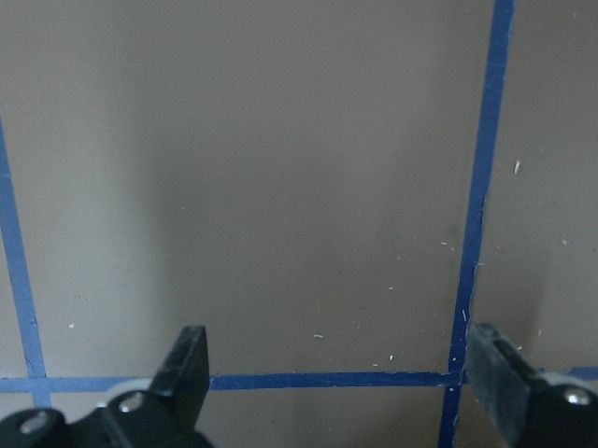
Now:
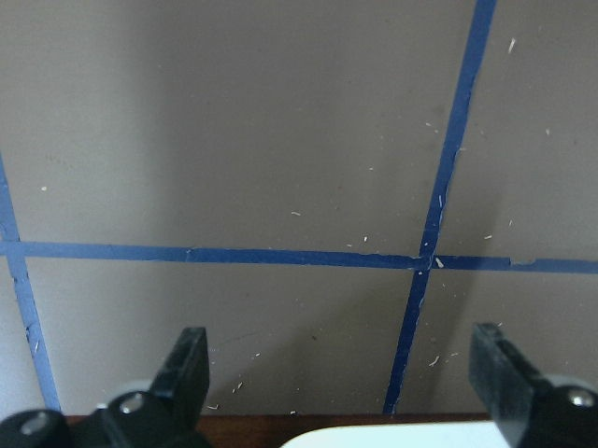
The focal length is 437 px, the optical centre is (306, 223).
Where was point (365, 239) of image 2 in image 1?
[391, 357]
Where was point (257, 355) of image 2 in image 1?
out of view
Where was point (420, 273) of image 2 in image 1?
[450, 389]
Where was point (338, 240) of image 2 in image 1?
[363, 360]
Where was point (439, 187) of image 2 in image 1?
[462, 301]
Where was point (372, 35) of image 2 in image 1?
[381, 166]
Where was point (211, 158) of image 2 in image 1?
[233, 287]
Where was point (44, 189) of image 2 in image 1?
[71, 325]
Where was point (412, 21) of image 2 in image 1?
[418, 152]
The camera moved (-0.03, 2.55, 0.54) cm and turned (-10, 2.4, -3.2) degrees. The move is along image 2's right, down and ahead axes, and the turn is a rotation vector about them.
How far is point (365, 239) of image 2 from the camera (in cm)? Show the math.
In image 1: (391, 357)
Lens distortion: small
Corrected for the turn = (391, 357) rotated by (10, -2.4, 3.2) degrees = (364, 280)
Parallax in y = 280 - 239 = 41 px
Pixels from centre = 280 - 223 = 57 px
Depth = (focal length · move down - pixels from centre · move ahead) / parallax = (437 · 2.55 - 57 · 0.54) / 41 = (1114.35 - 30.78) / 41 = 1083.57 / 41 = 26.4 cm
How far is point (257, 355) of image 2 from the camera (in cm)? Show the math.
In image 1: out of view, so can't triangulate
Estimated depth ≈ 29.1 cm
